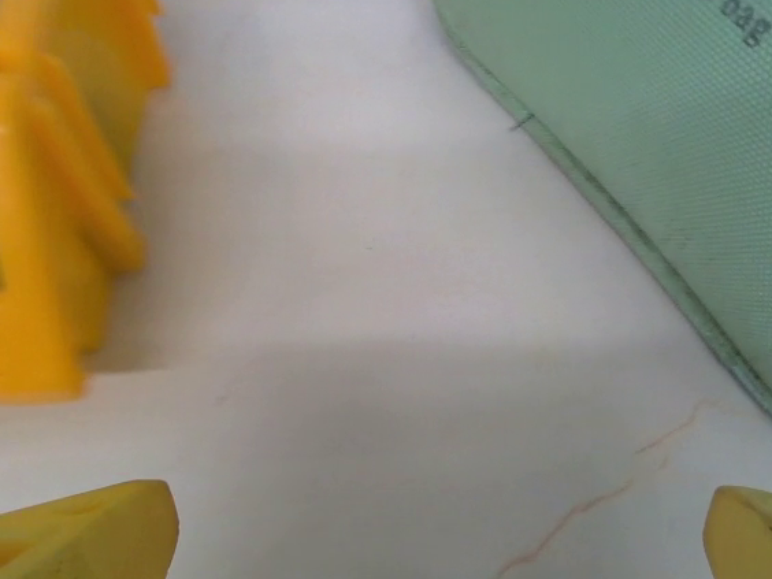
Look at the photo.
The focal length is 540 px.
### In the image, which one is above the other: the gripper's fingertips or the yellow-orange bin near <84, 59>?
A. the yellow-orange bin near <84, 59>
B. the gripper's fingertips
A. the yellow-orange bin near <84, 59>

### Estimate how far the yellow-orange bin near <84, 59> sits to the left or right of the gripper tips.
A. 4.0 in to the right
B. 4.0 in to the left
B. 4.0 in to the left

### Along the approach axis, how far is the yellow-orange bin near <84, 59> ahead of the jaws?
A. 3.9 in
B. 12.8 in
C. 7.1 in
A. 3.9 in

